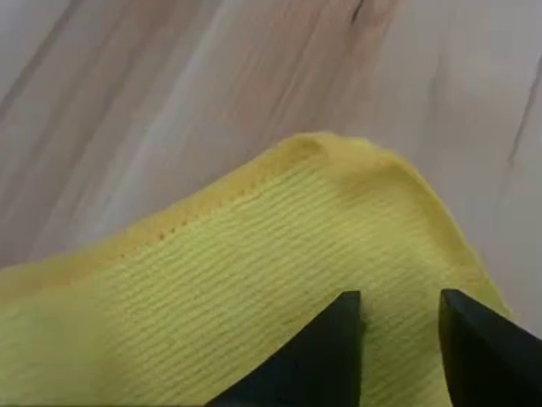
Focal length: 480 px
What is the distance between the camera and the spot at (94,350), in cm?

10 centimetres

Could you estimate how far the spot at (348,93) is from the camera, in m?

0.13 metres

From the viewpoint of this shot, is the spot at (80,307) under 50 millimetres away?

no

